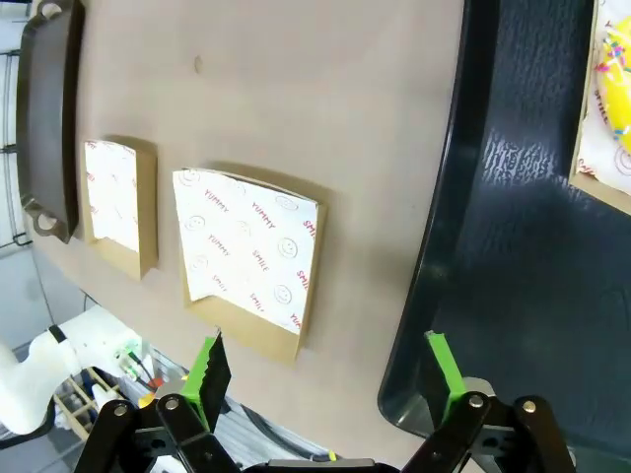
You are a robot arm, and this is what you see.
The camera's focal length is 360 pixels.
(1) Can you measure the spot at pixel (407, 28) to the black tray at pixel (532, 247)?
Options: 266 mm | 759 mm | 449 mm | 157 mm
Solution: 157 mm
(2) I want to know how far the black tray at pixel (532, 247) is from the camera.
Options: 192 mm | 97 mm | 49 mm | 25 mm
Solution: 192 mm
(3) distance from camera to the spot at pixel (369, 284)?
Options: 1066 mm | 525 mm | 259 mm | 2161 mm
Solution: 259 mm
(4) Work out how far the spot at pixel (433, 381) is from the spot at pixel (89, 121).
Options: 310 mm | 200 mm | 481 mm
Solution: 481 mm
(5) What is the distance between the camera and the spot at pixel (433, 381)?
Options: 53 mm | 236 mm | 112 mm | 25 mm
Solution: 112 mm
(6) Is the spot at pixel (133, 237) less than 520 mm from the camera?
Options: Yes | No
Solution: Yes
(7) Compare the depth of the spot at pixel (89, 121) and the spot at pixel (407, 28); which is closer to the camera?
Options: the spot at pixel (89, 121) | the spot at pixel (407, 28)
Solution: the spot at pixel (407, 28)
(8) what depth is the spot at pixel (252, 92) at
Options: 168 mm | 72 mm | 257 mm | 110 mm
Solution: 257 mm
